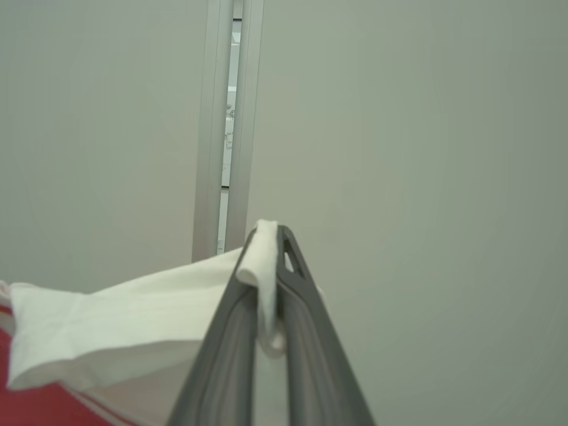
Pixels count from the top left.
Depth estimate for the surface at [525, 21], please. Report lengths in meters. approx. 0.448m
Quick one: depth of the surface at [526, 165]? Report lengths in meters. approx. 0.454m
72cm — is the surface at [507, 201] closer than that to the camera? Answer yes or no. yes
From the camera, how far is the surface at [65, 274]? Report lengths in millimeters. approx. 447mm
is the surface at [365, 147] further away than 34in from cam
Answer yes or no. no
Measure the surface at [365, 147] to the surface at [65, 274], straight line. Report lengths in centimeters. approx. 52.2cm
